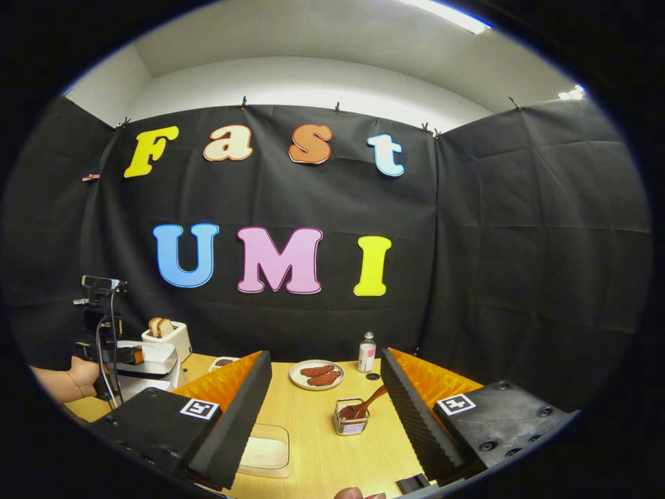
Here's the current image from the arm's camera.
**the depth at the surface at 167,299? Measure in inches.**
About 30.0 in from the camera.

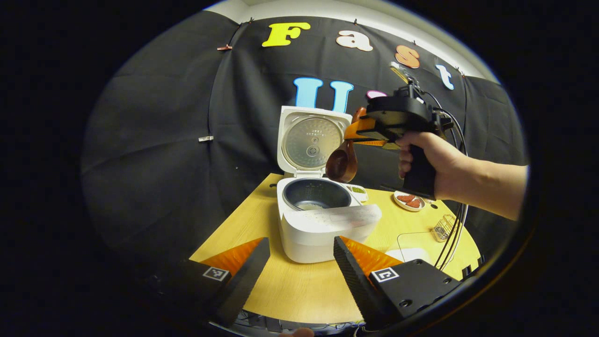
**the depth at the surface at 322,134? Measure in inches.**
About 17.8 in from the camera.

